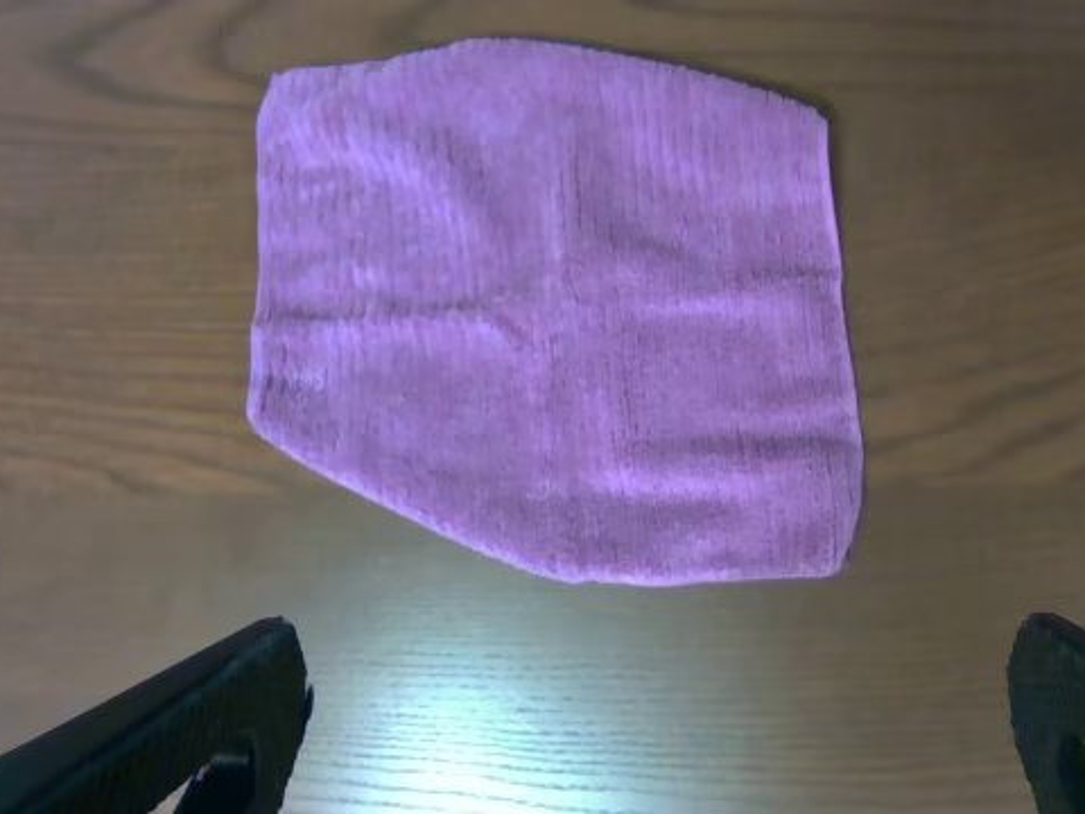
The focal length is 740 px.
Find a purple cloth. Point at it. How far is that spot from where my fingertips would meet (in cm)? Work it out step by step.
Where the fingertips would meet: at (645, 673), depth ≈ 9.5 cm
Purple cloth: at (550, 342), depth ≈ 37.0 cm
Forward = object depth - fingertip depth = 37.0 - 9.5 = 27.5 cm
Right of the fingertips ≈ -4.8 cm
Down from the fingertips ≈ -6.6 cm
Distance = √(forward² + right² + down²) = √(27.5² + (-4.8)² + (-6.6)²) = 28.7 cm
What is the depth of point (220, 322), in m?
0.397
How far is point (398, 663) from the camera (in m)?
0.374
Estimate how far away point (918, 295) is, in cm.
35.3
